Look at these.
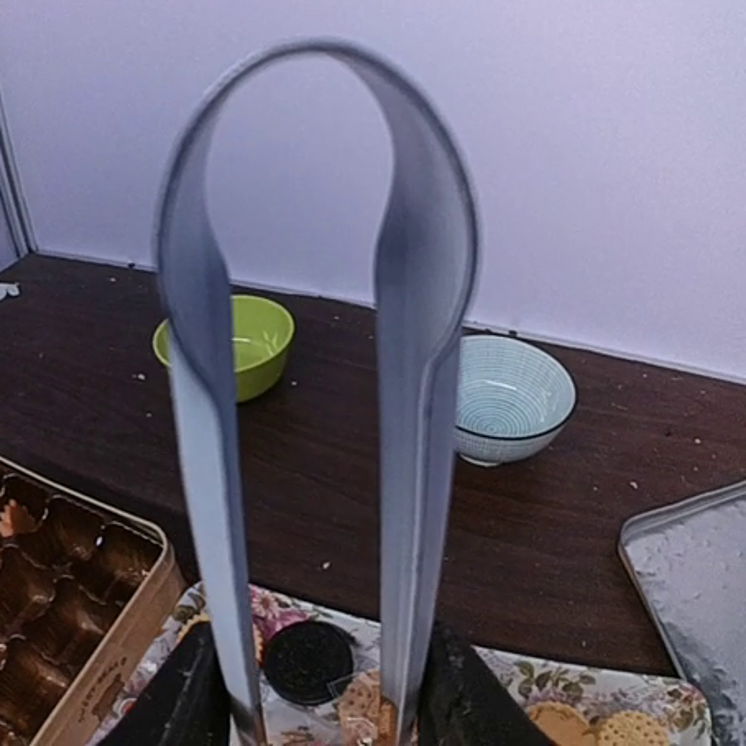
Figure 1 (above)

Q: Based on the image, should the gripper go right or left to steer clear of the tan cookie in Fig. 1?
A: left
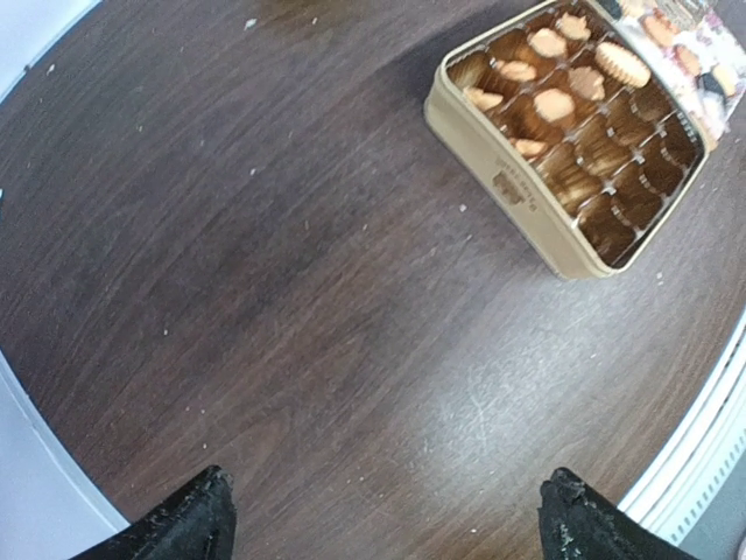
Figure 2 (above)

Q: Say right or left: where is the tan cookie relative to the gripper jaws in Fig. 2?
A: right
